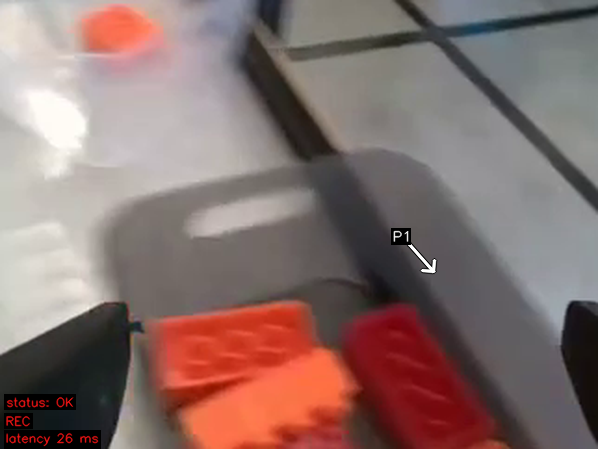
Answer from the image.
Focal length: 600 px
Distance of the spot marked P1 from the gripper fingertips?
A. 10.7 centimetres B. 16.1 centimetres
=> B
